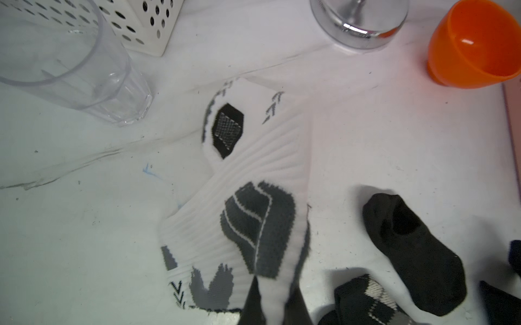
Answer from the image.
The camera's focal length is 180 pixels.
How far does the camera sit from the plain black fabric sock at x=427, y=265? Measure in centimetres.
20.9 centimetres.
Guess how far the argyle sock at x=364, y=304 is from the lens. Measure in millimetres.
187 millimetres.
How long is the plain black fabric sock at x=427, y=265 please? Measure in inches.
5.9 inches.
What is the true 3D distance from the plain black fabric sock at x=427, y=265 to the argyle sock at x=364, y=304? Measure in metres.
0.090 metres.
